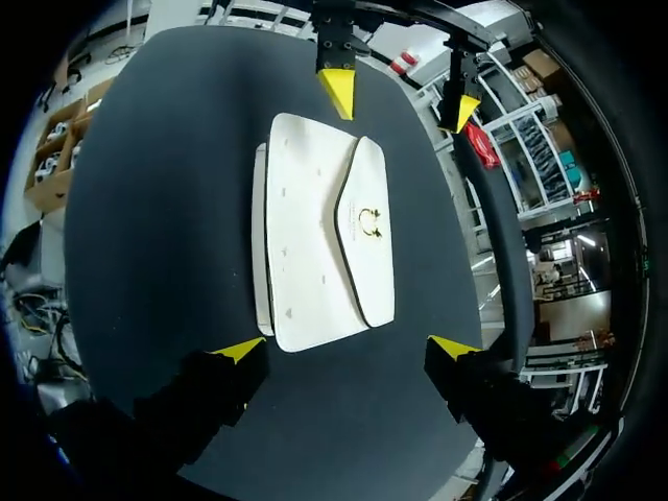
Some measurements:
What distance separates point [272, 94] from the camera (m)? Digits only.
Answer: 0.248
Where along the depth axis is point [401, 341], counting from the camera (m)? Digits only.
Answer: 0.292
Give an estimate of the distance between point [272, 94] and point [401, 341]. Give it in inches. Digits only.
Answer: 16.2
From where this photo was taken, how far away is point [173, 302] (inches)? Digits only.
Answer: 5.8
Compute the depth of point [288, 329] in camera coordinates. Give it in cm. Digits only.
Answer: 15.2
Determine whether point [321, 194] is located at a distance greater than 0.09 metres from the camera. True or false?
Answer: True
